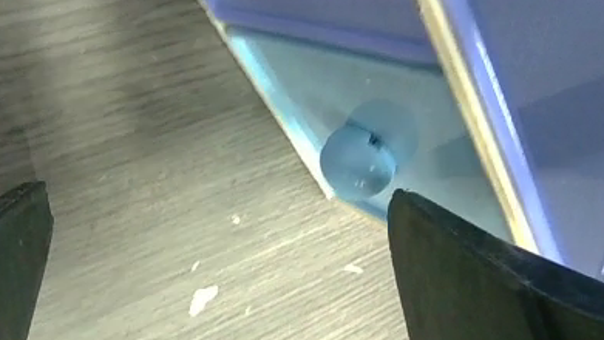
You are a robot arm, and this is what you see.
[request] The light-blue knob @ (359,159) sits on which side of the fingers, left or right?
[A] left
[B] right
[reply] B
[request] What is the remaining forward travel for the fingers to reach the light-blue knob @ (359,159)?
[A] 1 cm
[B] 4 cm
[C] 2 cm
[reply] A
